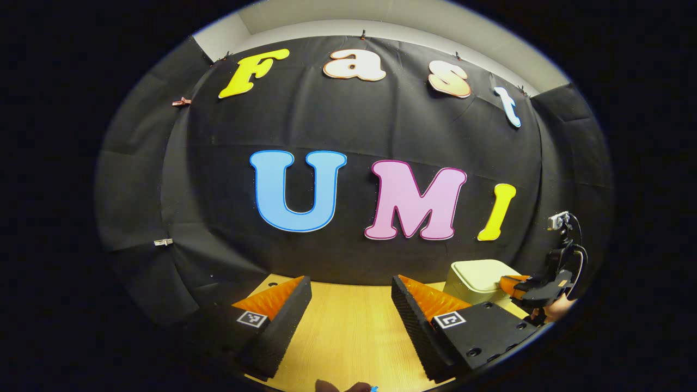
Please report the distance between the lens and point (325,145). 51.9 centimetres
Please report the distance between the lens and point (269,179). 53.4 centimetres
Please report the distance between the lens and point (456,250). 61.7 centimetres
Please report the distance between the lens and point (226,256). 61.8 centimetres
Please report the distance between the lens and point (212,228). 57.8 centimetres
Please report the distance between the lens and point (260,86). 46.3 centimetres
